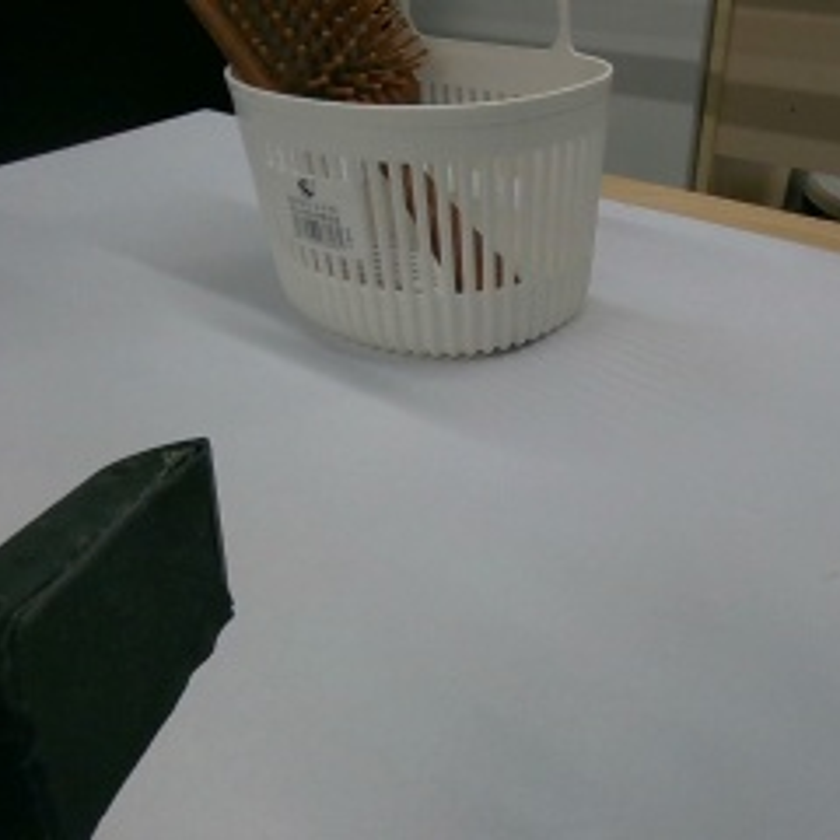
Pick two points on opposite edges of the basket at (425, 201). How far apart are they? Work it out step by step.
Actual size ≈ 13.9 cm
Edge pixels: (267, 231), (599, 161)
Apparent size = √((599 - 267)² + (231 - 161)²) = 339 px
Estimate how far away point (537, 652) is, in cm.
19.8
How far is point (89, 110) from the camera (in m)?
0.957
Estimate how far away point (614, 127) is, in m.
1.534
